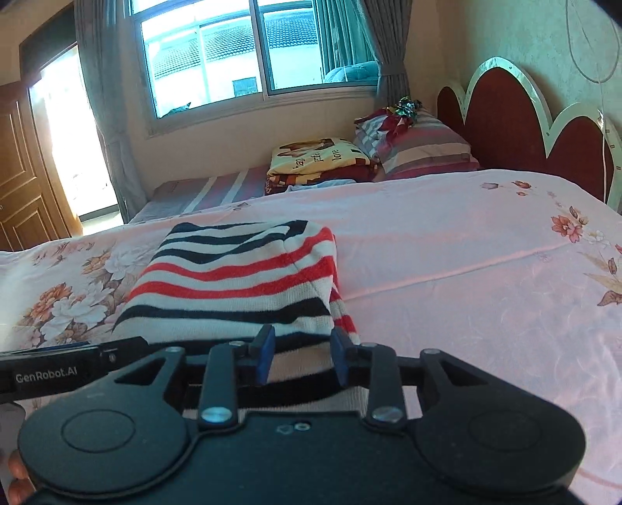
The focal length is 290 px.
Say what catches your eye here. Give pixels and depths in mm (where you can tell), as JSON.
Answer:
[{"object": "wooden door", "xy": [23, 167]}, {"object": "bedspread", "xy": [467, 272], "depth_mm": 273}]

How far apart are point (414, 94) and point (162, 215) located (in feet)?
5.590

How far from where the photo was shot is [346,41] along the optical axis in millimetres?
1854

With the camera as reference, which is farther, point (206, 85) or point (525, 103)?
point (206, 85)

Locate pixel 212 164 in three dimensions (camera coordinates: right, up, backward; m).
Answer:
(-0.617, 0.665, -1.790)

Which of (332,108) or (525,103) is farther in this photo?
(332,108)

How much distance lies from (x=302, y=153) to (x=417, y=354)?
1391 mm

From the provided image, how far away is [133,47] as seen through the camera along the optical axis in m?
1.303

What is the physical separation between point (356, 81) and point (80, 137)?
113.30 inches

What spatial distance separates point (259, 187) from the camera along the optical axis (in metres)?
1.447

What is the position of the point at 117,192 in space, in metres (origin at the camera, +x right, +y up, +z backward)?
(-1.331, 0.513, -1.709)

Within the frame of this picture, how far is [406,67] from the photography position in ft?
4.811

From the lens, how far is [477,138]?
4.096ft

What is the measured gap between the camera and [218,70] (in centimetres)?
161.5

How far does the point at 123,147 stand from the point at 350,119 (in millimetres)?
1546

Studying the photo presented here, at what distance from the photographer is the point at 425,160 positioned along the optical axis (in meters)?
1.115

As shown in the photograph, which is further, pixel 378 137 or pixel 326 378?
pixel 378 137

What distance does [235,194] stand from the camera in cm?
142.3
